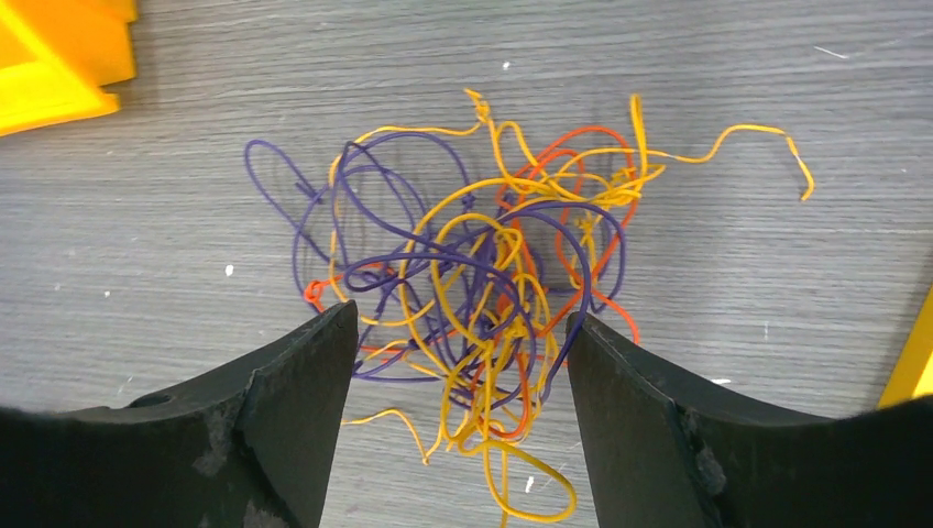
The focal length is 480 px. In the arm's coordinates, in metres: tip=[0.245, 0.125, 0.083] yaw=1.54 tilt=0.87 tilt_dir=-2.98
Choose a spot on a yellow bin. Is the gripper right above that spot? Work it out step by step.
Yellow bin: pixel (66, 48)
Going straight down, the gripper lands at: (490, 301)
Error right in the picture ≈ -0.184 m
Error up in the picture ≈ 0.108 m
Picture right, in the arm's axes = (cos(yaw), sin(yaw)) = (cos(1.54), sin(1.54)) = (0.031, 1.000)
Picture up, in the arm's axes = (-sin(yaw), cos(yaw)) = (-1.000, 0.031)
Move = error right × picture right + error up × picture up = -0.184 × (0.031, 1.000) + 0.108 × (-1.000, 0.031) = (-0.114, -0.181) m
Goal = tip + move = (0.245, 0.125) + (-0.114, -0.181) = (0.131, -0.056) m
Distance to move = √((-0.114)² + (-0.181)²) = 0.214 m
Lined up (within 0.02 m)? 0.214 ≥ 0.02, so no
